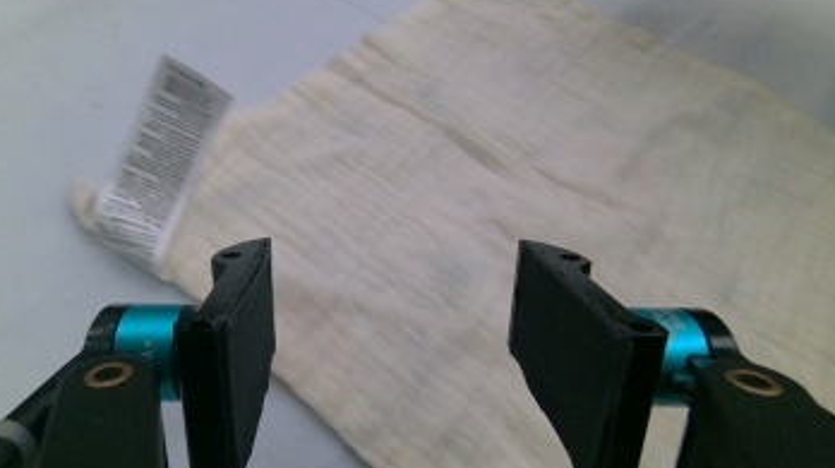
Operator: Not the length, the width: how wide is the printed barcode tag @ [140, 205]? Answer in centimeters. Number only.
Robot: 2.7
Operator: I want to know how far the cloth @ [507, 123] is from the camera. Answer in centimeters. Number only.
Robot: 26.3
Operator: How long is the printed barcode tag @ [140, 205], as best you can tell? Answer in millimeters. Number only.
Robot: 74
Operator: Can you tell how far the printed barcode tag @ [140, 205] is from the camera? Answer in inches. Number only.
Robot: 8.0
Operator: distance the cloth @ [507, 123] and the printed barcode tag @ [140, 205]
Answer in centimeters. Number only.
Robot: 18.0
